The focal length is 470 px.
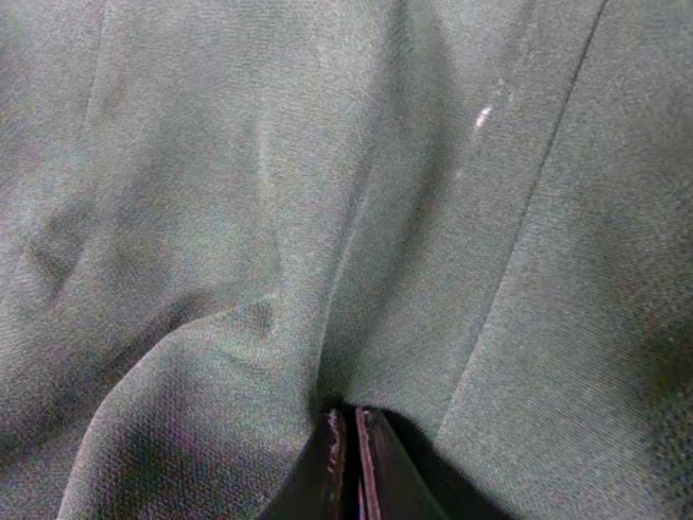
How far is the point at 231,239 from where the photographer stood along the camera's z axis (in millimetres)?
111

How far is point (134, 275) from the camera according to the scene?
0.371 feet

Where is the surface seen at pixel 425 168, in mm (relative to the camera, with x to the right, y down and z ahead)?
(17, -20, 103)

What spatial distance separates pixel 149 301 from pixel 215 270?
0.058 ft

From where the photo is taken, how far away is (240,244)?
110 millimetres

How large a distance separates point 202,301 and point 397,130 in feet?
0.194

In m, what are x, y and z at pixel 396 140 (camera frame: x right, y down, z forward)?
(0.011, -0.026, 0.103)

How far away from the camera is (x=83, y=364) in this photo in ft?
0.368

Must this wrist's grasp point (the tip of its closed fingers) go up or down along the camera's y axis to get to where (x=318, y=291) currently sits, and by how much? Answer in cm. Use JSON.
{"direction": "up", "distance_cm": 2.8}

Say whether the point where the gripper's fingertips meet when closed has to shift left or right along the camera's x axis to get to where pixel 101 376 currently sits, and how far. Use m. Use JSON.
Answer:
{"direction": "left", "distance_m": 0.061}

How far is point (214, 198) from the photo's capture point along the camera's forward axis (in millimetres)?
114

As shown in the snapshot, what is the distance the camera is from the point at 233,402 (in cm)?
10.4

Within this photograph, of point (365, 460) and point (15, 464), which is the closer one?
point (365, 460)

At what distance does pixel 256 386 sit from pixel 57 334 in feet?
0.165

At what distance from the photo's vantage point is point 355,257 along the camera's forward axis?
10.3cm

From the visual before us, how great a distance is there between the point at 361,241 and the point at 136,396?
0.199 feet

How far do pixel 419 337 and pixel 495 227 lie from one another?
2.9 cm

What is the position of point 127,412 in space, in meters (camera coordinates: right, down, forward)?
(-0.048, 0.034, 0.104)

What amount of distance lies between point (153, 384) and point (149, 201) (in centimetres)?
4.4

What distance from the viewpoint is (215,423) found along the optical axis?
0.339 ft

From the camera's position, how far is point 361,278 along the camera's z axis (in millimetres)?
103

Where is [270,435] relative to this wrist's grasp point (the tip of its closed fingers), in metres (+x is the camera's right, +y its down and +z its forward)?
(-0.019, 0.003, 0.006)

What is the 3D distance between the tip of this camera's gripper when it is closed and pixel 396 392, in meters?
0.012

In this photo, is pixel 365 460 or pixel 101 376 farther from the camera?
pixel 101 376
